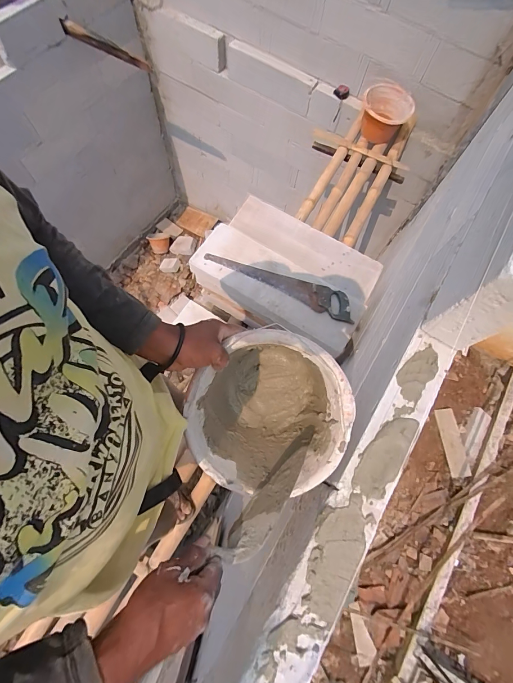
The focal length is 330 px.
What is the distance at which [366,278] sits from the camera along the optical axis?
4.176 ft

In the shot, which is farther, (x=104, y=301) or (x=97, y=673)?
(x=104, y=301)

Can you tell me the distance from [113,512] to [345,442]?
12.45 inches

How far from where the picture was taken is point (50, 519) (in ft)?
0.686

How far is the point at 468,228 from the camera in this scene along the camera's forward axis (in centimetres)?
64.6

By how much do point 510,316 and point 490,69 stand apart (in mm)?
1961

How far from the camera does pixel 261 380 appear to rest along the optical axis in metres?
0.651

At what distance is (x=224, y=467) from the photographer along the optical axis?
1.765 feet

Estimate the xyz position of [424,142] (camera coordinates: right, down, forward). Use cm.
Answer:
(102.3, -122.2, 194.5)

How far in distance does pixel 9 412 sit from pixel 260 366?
1.566 ft

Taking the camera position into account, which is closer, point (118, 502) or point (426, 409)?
point (118, 502)

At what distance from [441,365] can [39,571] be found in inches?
22.56

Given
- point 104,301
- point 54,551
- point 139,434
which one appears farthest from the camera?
point 104,301

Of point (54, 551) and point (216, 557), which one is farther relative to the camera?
point (216, 557)

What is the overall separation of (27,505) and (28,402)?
58mm

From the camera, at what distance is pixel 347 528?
48.2 centimetres

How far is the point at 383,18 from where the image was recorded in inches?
66.75

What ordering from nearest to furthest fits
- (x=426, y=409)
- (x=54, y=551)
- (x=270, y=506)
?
1. (x=54, y=551)
2. (x=270, y=506)
3. (x=426, y=409)

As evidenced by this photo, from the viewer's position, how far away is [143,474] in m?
0.340

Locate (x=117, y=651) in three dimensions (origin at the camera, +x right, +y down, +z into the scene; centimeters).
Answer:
(-11.7, 26.1, 29.5)

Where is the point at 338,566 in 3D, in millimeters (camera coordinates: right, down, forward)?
(113, 303, 467)

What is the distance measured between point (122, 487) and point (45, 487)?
103 mm

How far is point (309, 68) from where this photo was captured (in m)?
2.017
